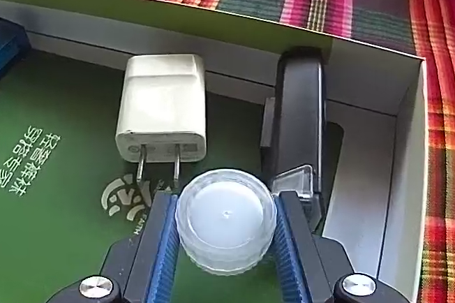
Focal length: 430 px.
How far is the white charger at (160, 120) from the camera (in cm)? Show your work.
Real size ~ 4.3 cm
Opposite edges: (160, 54), (160, 162)
Size in the image = 162 - 54 = 108 px
Depth = focal length * real size / size in the image = 430 * 4.3 / 108 = 17.1 cm
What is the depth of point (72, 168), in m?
0.162
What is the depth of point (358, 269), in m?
0.133
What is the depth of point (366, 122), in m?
0.177
